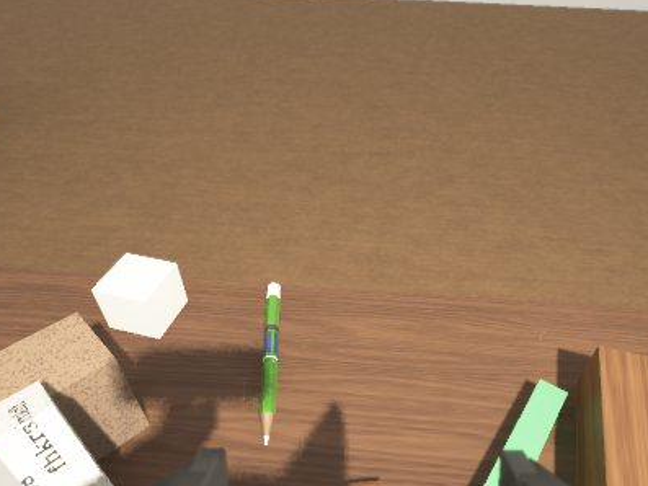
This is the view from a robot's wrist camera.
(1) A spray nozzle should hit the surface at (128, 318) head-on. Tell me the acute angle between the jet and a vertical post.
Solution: 90 degrees
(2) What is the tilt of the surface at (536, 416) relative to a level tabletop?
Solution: 0 degrees
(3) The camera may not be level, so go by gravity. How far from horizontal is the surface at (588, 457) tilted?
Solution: 90 degrees
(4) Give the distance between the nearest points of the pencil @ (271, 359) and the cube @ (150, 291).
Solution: 6.5 centimetres
